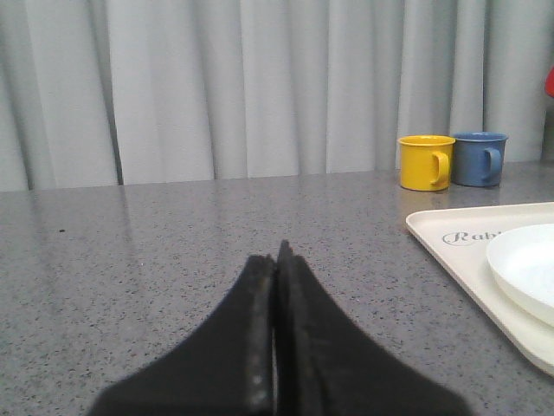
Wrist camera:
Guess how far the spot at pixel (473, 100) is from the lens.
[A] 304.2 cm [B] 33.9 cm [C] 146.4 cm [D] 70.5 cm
[D]
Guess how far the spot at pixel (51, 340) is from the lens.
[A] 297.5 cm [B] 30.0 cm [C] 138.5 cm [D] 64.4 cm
[B]
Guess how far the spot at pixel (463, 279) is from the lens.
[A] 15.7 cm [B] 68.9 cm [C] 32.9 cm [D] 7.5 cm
[C]
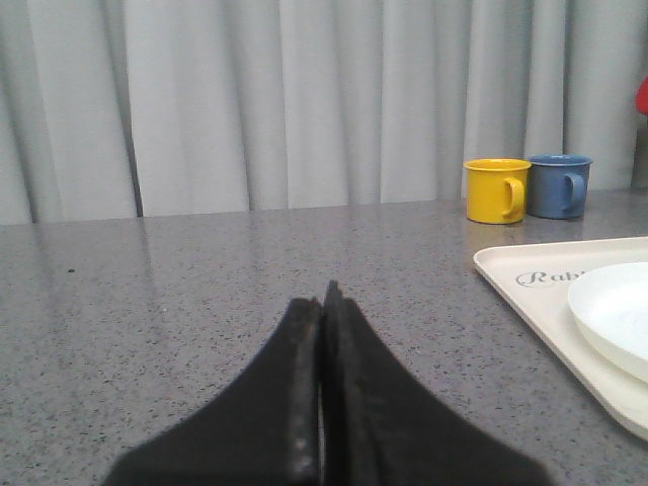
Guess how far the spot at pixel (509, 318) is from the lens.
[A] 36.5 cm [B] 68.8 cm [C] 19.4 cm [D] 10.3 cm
[A]
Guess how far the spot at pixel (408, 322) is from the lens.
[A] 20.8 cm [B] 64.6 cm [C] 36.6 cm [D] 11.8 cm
[C]
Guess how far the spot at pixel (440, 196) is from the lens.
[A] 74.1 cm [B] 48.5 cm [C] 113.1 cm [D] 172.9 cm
[A]
